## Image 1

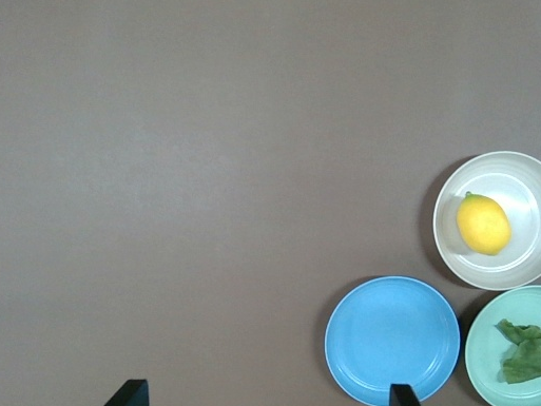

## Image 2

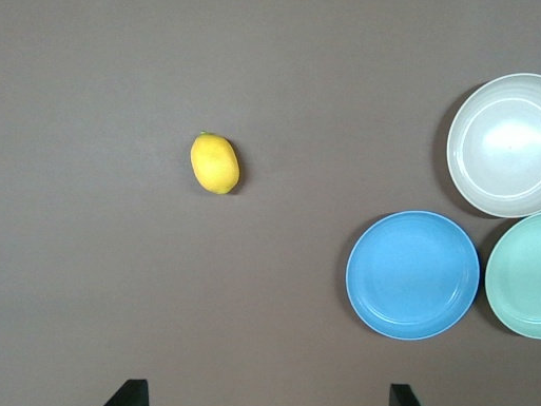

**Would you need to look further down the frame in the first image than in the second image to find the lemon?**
yes

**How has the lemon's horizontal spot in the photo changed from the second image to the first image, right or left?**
right

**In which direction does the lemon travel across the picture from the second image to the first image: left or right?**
right

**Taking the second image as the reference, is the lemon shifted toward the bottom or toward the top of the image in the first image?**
toward the bottom

